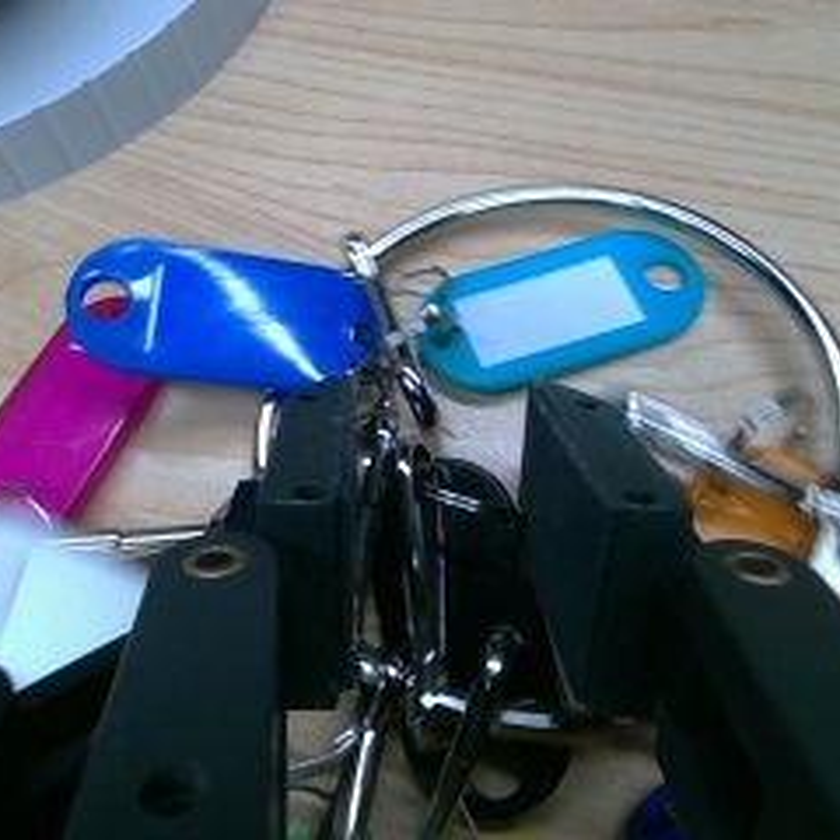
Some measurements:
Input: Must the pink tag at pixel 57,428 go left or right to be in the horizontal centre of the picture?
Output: right
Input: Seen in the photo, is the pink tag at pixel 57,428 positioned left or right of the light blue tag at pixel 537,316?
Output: left
